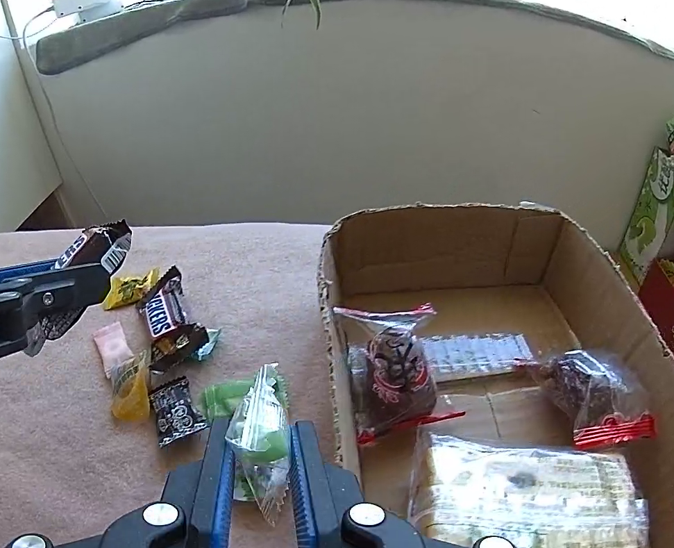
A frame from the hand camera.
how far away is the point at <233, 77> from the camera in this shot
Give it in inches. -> 24.7 in
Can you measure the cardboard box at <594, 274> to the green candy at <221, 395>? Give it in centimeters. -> 23.7 cm
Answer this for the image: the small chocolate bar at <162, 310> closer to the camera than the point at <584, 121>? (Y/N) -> Y
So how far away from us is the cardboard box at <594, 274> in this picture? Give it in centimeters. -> 23.3 cm
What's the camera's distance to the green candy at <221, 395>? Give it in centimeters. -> 22.4 cm
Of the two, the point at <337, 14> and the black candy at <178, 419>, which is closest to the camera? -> the black candy at <178, 419>
